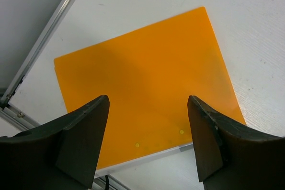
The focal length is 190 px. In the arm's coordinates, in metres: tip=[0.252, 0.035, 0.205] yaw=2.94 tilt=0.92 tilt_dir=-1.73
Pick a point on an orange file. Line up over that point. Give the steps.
Orange file: at (144, 76)
Spot straight below the gripper: (157, 91)
Gap right in the image ~ -0.026 m
Gap up in the image ~ 0.028 m
Image right, in the arm's axes = (cos(yaw), sin(yaw)) = (cos(2.94), sin(2.94)) = (-0.980, 0.200)
Image up, in the arm's axes = (-sin(yaw), cos(yaw)) = (-0.200, -0.980)
Move = gap right * image right + gap up * image up = -0.026 * (-0.980, 0.200) + 0.028 * (-0.200, -0.980) = (0.020, -0.033) m
Goal = tip + move = (0.252, 0.035) + (0.020, -0.033) = (0.272, 0.002) m
Length of the move = sqrt(0.020**2 + (-0.033)**2) = 0.039 m
Lined up to begin with (within 0.02 m)? 0.039 >= 0.02, so no
